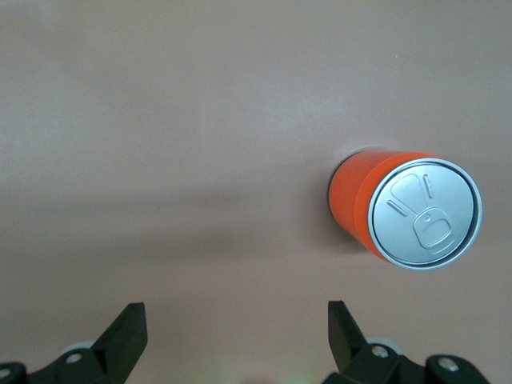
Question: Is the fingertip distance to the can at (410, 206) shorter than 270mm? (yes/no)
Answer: no

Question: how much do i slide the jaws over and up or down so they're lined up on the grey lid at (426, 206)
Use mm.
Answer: right 252mm; up 10mm

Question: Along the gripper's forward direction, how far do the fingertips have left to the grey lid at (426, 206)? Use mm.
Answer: approx. 274mm

